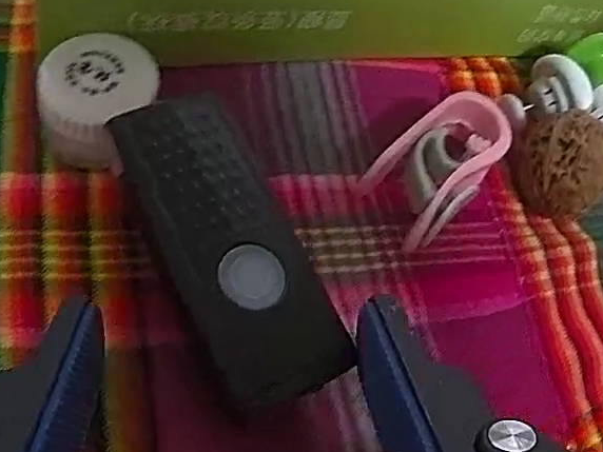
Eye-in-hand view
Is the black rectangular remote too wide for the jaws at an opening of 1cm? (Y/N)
Y.
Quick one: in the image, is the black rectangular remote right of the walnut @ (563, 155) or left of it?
Left.
